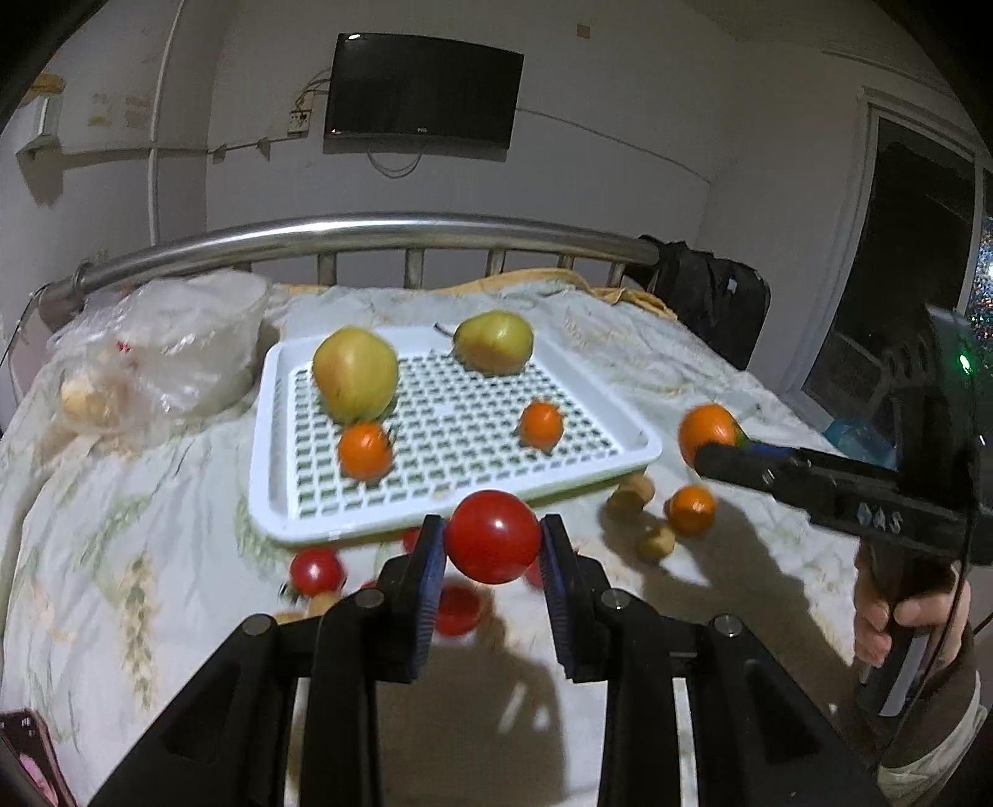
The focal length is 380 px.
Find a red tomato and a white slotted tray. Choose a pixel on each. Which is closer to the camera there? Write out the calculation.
Red tomato: at (493, 537), depth ≈ 10.4 cm
White slotted tray: at (627, 435), depth ≈ 33.3 cm
Depths: 10.4 < 33.3
Closer to the camera: red tomato
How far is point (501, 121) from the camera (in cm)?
118.0
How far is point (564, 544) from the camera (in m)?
0.100
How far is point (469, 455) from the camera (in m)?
0.300
